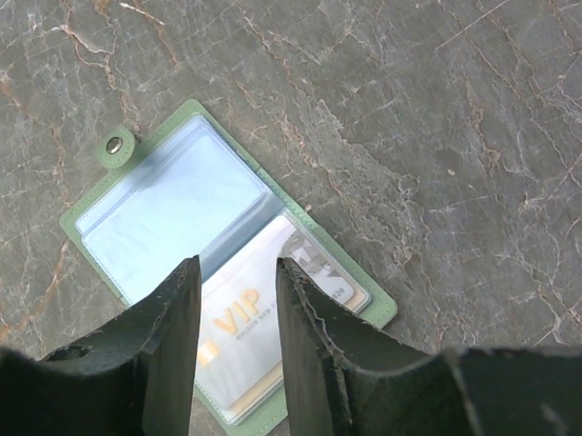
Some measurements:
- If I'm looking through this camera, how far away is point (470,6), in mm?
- About 254 mm.
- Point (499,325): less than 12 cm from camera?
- no
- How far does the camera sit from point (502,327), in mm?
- Maybe 228 mm.
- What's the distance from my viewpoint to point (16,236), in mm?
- The depth is 249 mm.
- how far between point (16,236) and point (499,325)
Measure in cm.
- Around 26.2 cm, point to point.
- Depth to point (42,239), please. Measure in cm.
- It's roughly 24.8 cm from the lens.
